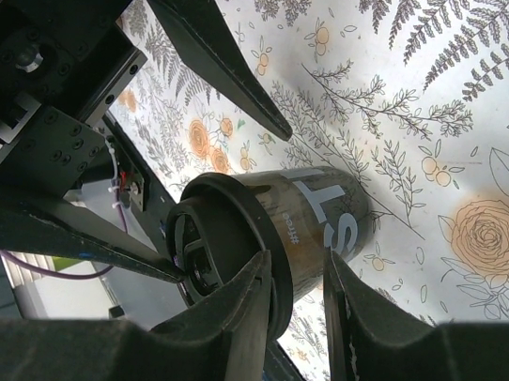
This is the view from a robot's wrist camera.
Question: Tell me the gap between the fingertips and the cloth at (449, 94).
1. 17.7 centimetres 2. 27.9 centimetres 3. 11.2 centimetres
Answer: 3

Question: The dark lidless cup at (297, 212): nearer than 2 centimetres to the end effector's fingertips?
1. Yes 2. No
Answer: 2

